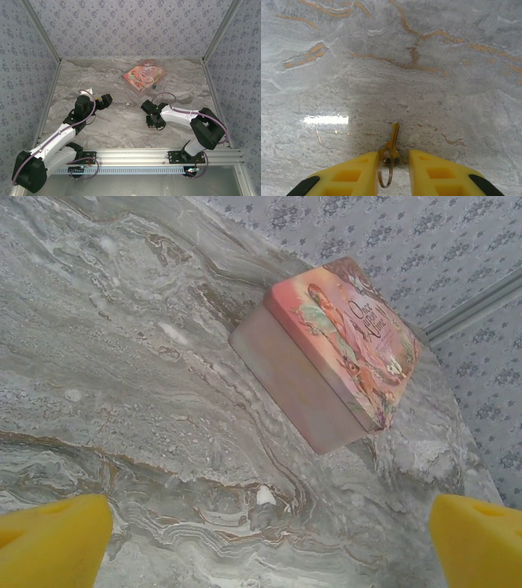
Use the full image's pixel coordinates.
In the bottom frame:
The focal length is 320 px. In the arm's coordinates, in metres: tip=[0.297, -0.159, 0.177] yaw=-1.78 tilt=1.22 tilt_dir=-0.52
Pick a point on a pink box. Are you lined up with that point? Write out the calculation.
Pink box: pixel (325, 351)
Spot straight below the gripper: (100, 572)
Gap right in the image: about 0.124 m
Gap up in the image: about 0.186 m
Image right, in the arm's axes = (cos(yaw), sin(yaw)) = (cos(-1.78), sin(-1.78)) = (-0.208, -0.978)
Image up, in the arm's axes = (-sin(yaw), cos(yaw)) = (0.978, -0.208)
Move = gap right * image right + gap up * image up = 0.124 * (-0.208, -0.978) + 0.186 * (0.978, -0.208) = (0.156, -0.160) m
New position = tip + move = (0.297, -0.159) + (0.156, -0.160) = (0.453, -0.319) m
Distance to move = sqrt(0.156^2 + (-0.160)^2) = 0.223 m
Lined up (within 0.02 m)? 0.223 >= 0.02, so no
